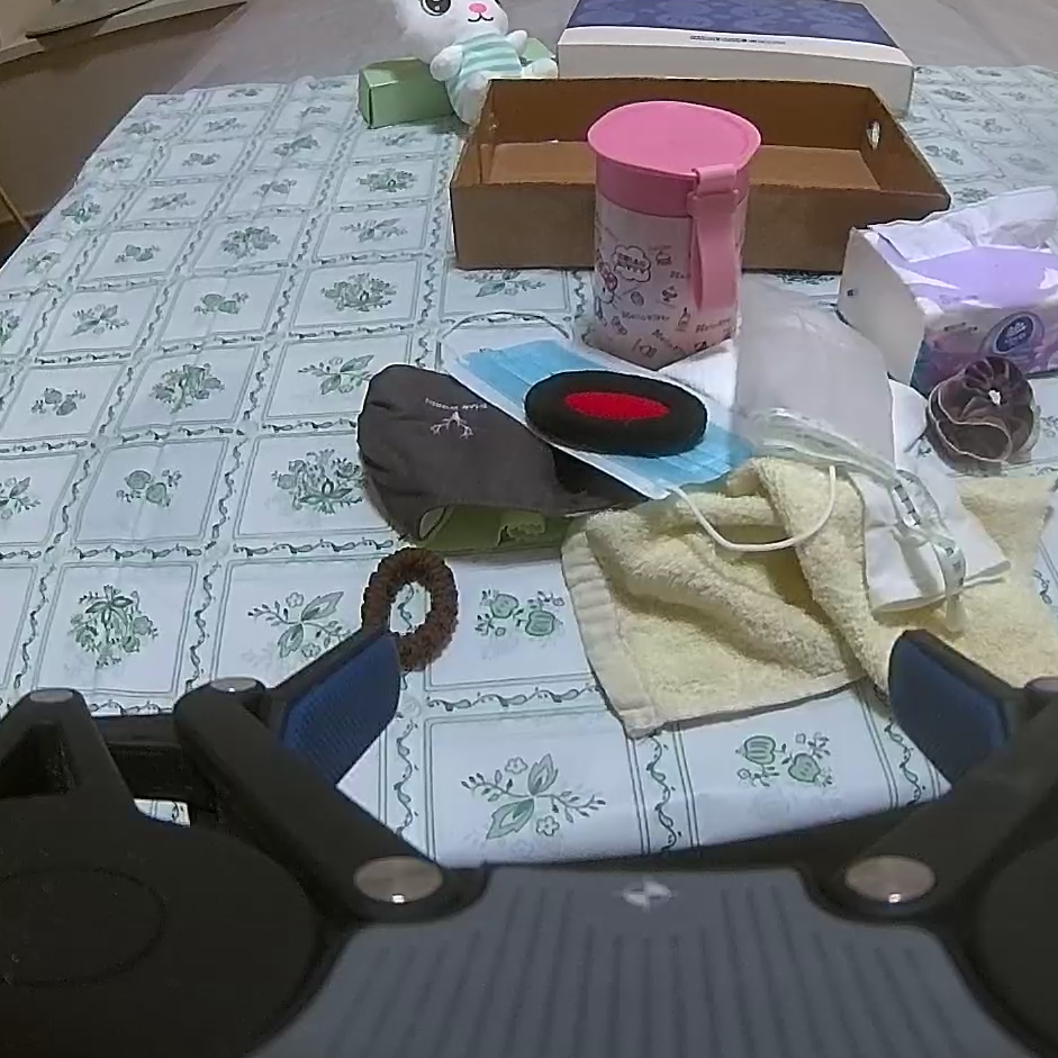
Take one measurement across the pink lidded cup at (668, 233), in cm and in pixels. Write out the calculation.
Physical span ≈ 8.3 cm
Edge pixels: (593, 233), (745, 235)
Span in the image = √((745 - 593)² + (235 - 233)²) = 152 px
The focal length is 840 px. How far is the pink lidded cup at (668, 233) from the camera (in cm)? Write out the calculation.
Distance = focal length × physical span / span in the image = 840 × 8.3 / 152 = 45.9 cm
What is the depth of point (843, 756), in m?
0.317
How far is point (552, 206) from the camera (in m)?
0.524
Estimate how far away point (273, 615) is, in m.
0.352
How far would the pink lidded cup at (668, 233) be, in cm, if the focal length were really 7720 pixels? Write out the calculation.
Distance = focal length × physical span / span in the image = 7720 × 8.3 / 152 = 421.6 cm
